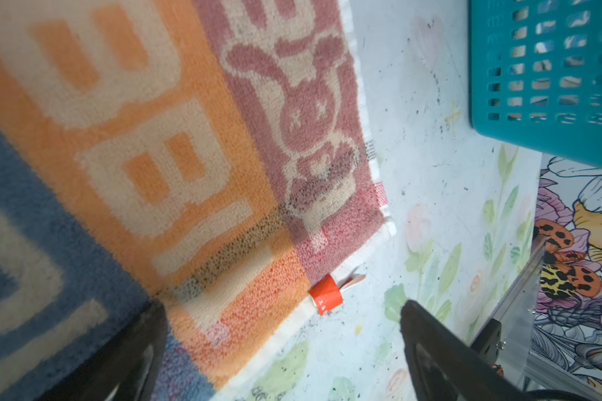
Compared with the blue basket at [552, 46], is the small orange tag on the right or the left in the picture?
left
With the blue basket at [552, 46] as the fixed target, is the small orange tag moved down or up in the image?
up
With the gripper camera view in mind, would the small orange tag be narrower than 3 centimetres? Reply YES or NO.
YES
